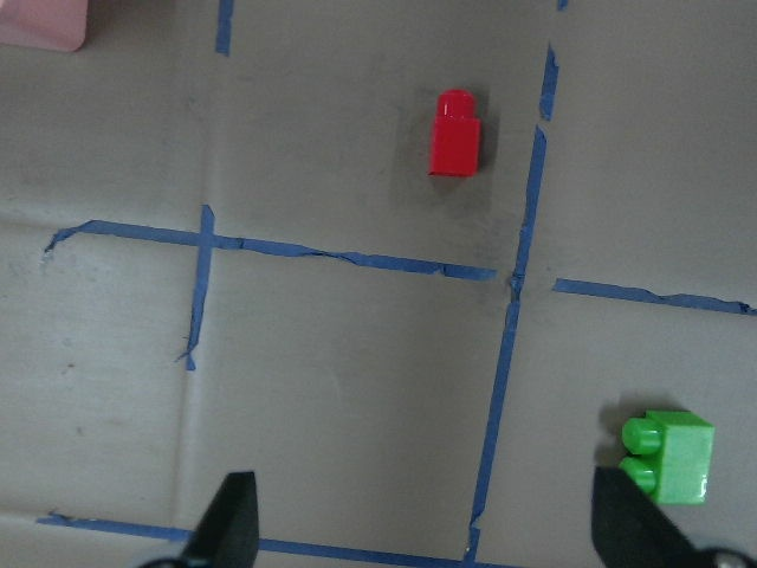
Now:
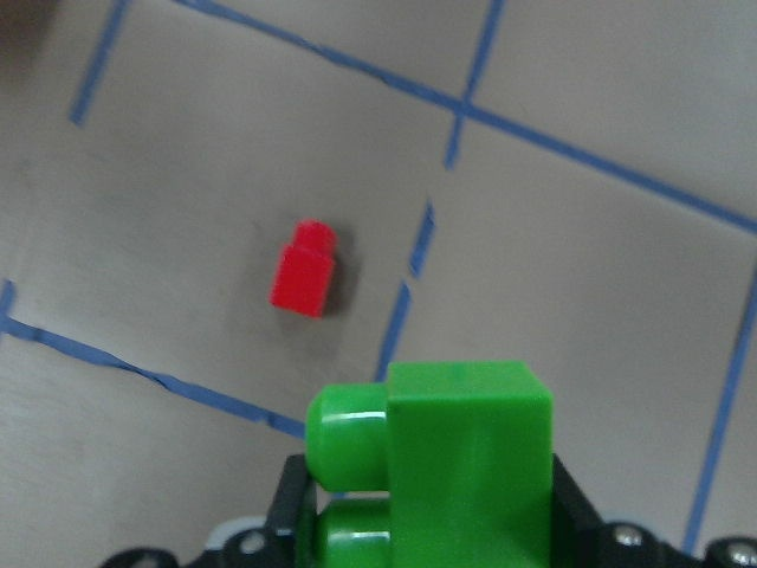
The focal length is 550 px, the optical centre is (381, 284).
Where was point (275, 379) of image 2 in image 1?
[441, 237]
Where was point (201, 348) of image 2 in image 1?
[375, 224]
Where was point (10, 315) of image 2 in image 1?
[215, 232]
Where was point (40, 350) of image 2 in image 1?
[247, 255]
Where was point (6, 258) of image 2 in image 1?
[197, 185]
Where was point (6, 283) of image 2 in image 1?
[204, 207]
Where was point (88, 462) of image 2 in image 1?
[308, 334]
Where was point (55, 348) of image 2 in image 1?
[257, 250]
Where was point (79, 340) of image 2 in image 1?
[275, 239]
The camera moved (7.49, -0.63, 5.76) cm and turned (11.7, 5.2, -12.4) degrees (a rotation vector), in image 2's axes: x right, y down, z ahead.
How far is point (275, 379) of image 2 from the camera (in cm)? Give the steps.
Same point in image 1: (441, 237)
Lens distortion: small
With the camera's turn undone = (441, 237) rotated by (-11.7, -5.2, 12.4) degrees = (388, 358)
Shift in x = 388 - 275 = 113 px
Pixels from centre = 388 - 381 = 7 px
Depth = (focal length * move right - pixels from centre * move ahead) / shift = (550 * 7.49 - 7 * 5.76) / 113 = (4119.5 - 40.32) / 113 = 4079.18 / 113 = 36.1 cm
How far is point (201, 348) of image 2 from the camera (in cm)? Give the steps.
Same point in image 1: (375, 224)
Lens distortion: small
With the camera's turn undone = (375, 224) rotated by (-11.7, -5.2, 12.4) degrees = (326, 331)
Shift in x = 326 - 201 = 125 px
Pixels from centre = 326 - 381 = -55 px
Depth = (focal length * move right - pixels from centre * move ahead) / shift = (550 * 7.49 - (-55) * 5.76) / 125 = (4119.5 - (-316.8)) / 125 = 4436.3 / 125 = 35.5 cm
